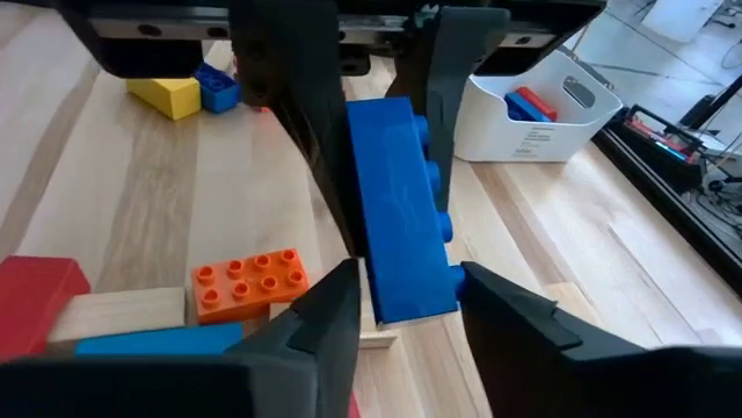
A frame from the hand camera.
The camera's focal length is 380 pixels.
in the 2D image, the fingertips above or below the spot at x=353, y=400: above
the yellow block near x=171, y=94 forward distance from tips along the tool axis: 22.8 cm
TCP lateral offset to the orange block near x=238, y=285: left 8.9 cm
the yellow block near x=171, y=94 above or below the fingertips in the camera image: above
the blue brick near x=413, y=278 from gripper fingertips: 1.4 cm
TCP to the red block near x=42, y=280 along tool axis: 6.2 cm
